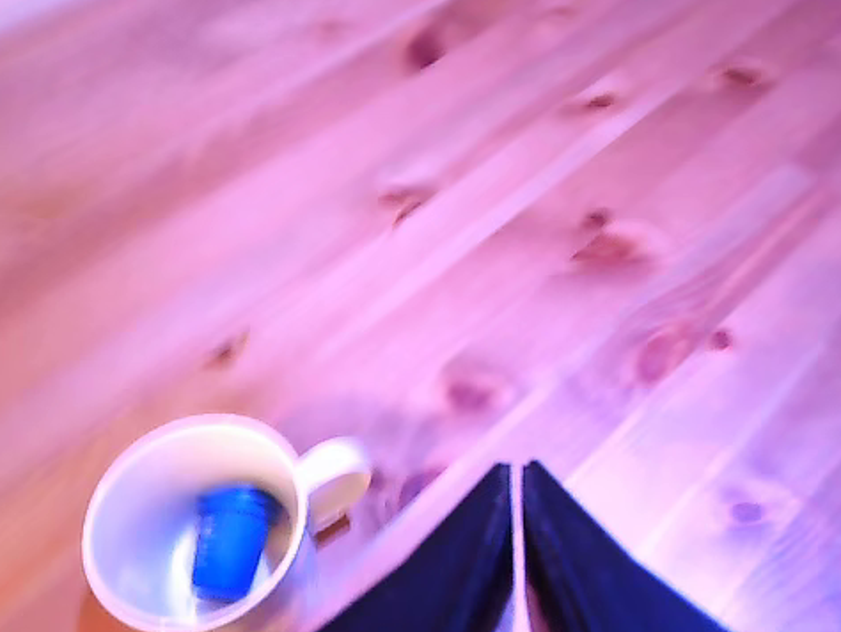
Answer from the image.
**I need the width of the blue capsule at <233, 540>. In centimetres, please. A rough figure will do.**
The blue capsule at <233, 540>: about 3 cm.

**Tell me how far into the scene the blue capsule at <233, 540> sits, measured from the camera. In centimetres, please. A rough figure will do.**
Maybe 35 cm.

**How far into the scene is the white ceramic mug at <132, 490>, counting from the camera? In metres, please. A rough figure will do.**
0.33 m from the camera.

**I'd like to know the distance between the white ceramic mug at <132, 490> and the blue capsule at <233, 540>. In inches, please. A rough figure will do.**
My estimate is 2 in.

